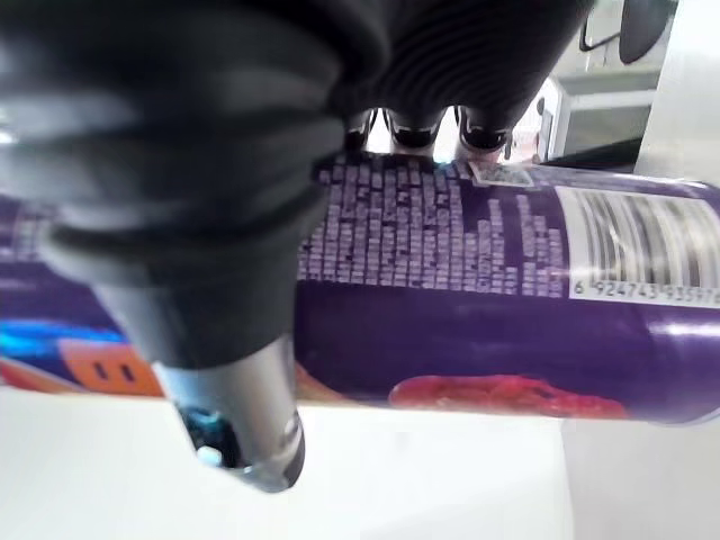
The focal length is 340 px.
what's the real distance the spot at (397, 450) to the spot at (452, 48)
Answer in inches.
25.8 inches
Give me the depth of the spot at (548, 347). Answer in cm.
8.0 centimetres
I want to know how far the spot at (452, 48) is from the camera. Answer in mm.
60 millimetres
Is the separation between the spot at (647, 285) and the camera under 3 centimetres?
No
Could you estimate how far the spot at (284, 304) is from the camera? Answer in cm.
6.2 centimetres
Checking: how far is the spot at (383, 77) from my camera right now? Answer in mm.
65 millimetres
